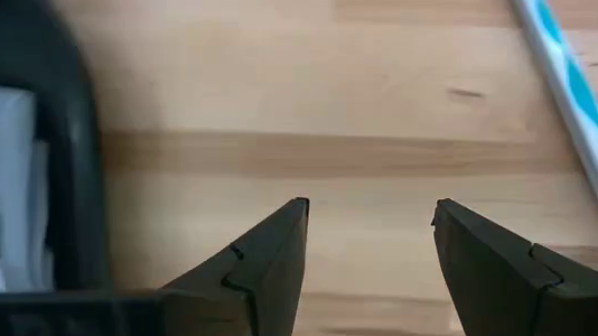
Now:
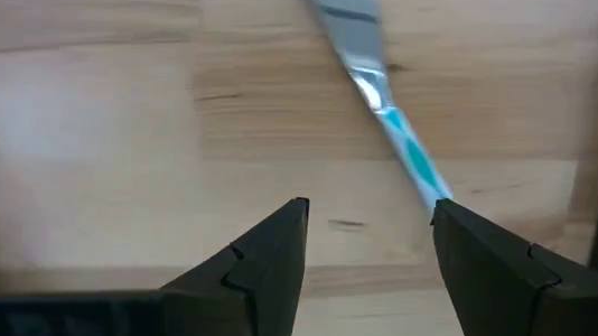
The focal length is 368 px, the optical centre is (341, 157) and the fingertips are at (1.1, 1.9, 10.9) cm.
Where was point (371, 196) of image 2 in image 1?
[492, 65]
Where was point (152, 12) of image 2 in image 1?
out of view
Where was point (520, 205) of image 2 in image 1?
out of view
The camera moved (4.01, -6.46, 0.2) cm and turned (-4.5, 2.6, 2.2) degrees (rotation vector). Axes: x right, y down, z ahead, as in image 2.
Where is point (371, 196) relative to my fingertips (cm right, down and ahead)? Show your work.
Same point in image 1: (492, 65)
Lens distortion: small
With the camera's turn undone = (492, 65) rotated by (4.5, -2.6, -2.2) degrees = (472, 30)
Shift in y = 30 − 196 = -166 px
Pixels from centre = 30 − 157 = -127 px
Depth = (focal length × move down − pixels from centre × move ahead) / shift = (368 × (-6.46) − (-127) × 0.2) / (-166) = (-2377.28 − (-25.4)) / (-166) = -2351.88 / (-166) = 14.2 cm
Right of the camera = (x − centre x) × depth / focal length = (371 − 341) × 14.2 / 368 = 1.2 cm
Down from the camera = (y − centre y) × depth / focal length = (196 − 157) × 14.2 / 368 = 1.5 cm
Offset = (right, down, depth) − fingertips = (1.2, 1.5, 14.2) − (1.1, 1.9, 10.9) = (0.1, -0.4, 3.3) cm
Between the fingers? no
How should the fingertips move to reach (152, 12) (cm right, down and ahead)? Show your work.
Same point in image 1: out of view, so can't triangulate
Depth ≈ 12.0 cm
Right of the camera = (x − centre x) × depth / focal length = (152 − 341) × 12.0 / 368 = -6.2 cm
Down from the camera = (y − centre y) × depth / focal length = (12 − 157) × 12.0 / 368 = -4.7 cm
Offset = (right, down, depth) − fingertips = (-6.2, -4.7, 12.0) − (1.1, 1.9, 10.9) = (-7.3, -6.6, 1.1) cm
Between the fingers? no
